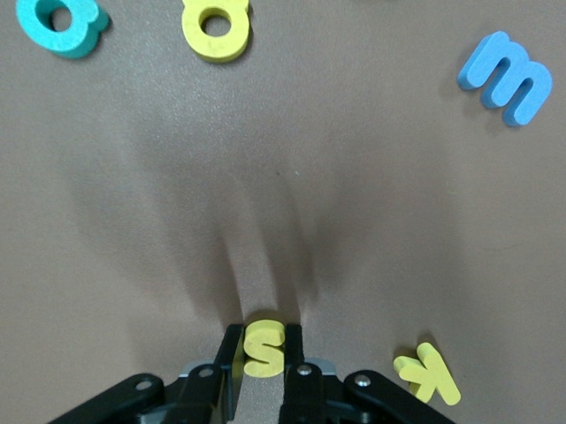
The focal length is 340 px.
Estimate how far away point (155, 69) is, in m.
0.134
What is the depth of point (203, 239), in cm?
14.8
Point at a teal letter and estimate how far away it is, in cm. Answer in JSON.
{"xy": [62, 22], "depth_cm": 12.8}
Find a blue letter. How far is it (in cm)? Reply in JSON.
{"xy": [505, 79], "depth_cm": 14.2}
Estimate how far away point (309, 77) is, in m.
0.141
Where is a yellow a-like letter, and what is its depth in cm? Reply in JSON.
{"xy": [215, 28], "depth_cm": 13.4}
